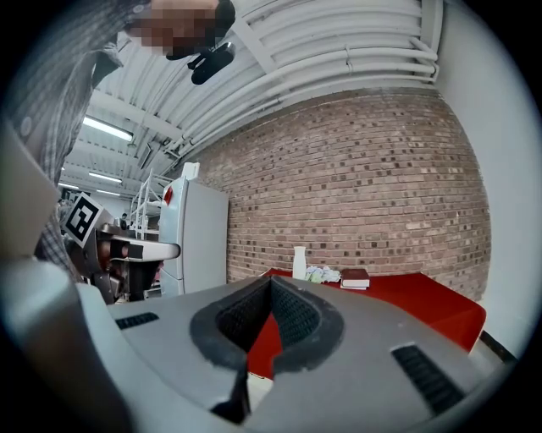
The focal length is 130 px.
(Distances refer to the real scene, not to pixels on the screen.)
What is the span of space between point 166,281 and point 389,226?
6.307 feet

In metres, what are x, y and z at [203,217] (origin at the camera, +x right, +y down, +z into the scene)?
(-0.600, 0.020, 1.080)

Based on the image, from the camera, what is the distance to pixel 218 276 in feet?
3.873

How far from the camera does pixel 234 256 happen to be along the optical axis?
52.57 inches

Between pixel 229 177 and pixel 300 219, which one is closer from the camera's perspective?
pixel 300 219

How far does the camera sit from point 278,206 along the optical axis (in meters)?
1.150

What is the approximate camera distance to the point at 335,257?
34.44 inches

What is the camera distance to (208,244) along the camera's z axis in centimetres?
111.6

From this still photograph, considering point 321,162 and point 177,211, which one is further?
point 321,162

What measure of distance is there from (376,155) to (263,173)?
1023mm

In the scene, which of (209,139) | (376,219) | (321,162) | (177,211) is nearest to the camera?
(376,219)

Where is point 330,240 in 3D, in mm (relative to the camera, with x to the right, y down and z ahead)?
(457, 190, 909)

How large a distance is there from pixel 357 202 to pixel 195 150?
8.953ft

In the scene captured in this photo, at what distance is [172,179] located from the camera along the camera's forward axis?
2475 millimetres

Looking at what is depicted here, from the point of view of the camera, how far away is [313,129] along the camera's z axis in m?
1.054

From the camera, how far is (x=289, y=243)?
1063 millimetres

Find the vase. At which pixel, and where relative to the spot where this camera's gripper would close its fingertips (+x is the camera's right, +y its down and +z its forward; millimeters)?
(299, 263), offset (197, 261, 694)

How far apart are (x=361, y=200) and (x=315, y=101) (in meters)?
1.149
